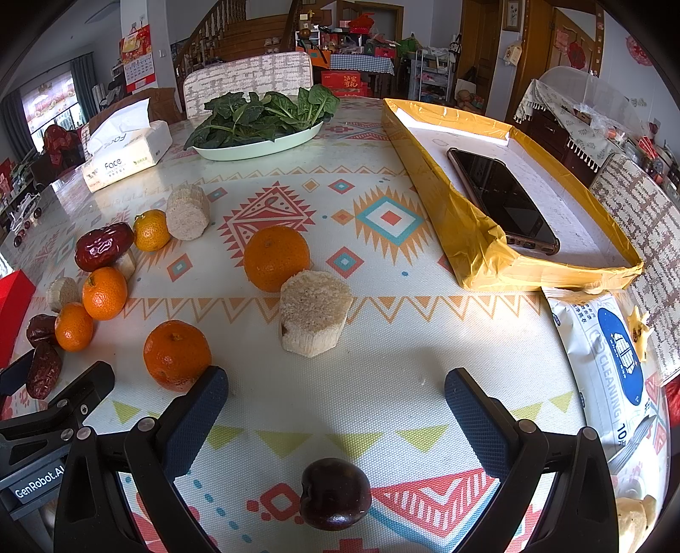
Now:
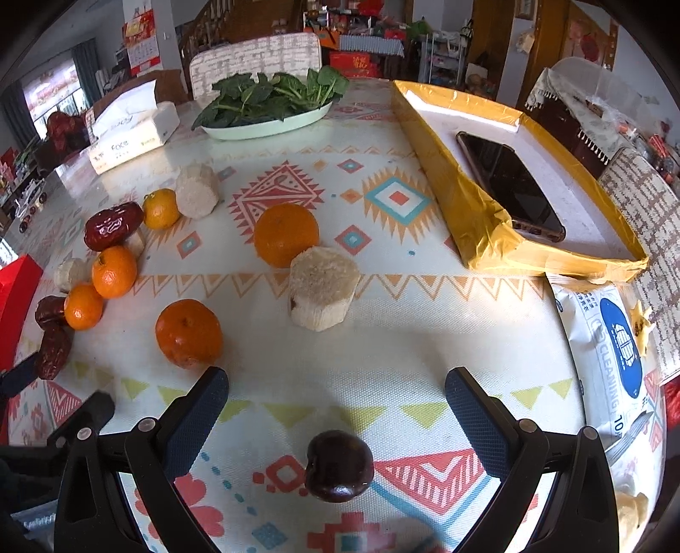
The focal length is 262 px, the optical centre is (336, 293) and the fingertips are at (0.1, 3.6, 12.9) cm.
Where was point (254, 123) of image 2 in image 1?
[245, 143]
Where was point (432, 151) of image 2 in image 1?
[422, 169]
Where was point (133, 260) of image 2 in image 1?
[124, 282]
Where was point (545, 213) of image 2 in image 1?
[538, 226]
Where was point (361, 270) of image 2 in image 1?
[354, 293]
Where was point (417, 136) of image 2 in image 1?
[408, 154]
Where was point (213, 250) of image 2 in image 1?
[203, 273]
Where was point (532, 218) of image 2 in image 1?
[525, 232]
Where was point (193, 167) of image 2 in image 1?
[184, 188]
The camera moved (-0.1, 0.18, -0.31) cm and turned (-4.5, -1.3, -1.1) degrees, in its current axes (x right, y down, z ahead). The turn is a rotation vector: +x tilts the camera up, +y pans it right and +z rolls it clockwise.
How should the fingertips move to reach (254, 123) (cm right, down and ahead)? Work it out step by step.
Same point in image 1: (245, 143)
Lens distortion: too large to triangulate
Estimated depth ≈ 22.4 cm
Right of the camera ≈ -8.6 cm
Down from the camera ≈ -18.1 cm
From the fingertips = (right, down, depth) − fingertips = (-8.6, -18.1, 22.4) − (0.1, 3.6, 12.9) = (-8.7, -21.7, 9.5) cm
Between the fingers? no
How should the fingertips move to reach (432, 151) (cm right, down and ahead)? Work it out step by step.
Same point in image 1: (422, 169)
Lens distortion: too large to triangulate
Estimated depth ≈ 16.8 cm
Right of the camera ≈ 7.3 cm
Down from the camera ≈ -10.8 cm
From the fingertips = (right, down, depth) − fingertips = (7.3, -10.8, 16.8) − (0.1, 3.6, 12.9) = (7.2, -14.4, 3.9) cm
Between the fingers? no
